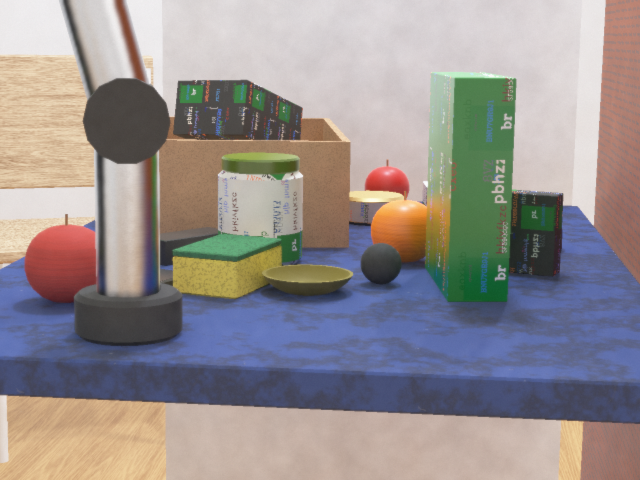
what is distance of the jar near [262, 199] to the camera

1.21 metres or so.

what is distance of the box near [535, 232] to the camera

1.21 metres or so.

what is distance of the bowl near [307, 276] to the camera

1.15 metres or so.

